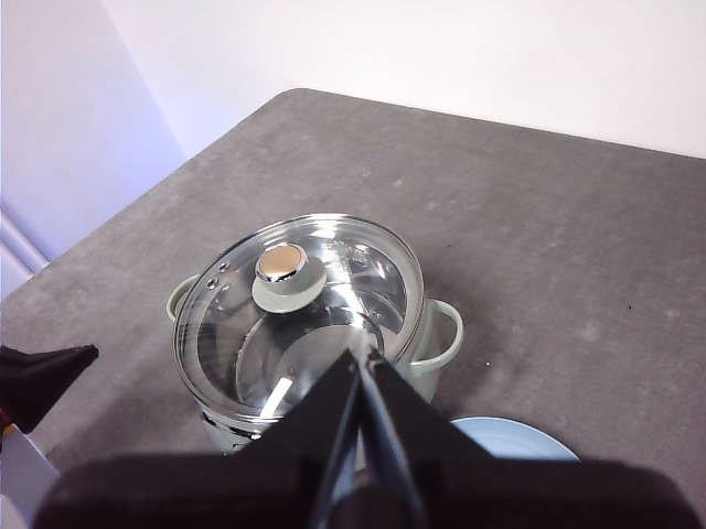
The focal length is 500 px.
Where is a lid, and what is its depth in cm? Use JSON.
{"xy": [312, 287], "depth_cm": 42.8}
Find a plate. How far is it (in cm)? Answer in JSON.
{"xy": [509, 440], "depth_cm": 45.8}
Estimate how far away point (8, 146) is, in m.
1.299
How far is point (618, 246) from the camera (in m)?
0.603
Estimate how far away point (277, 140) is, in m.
0.958
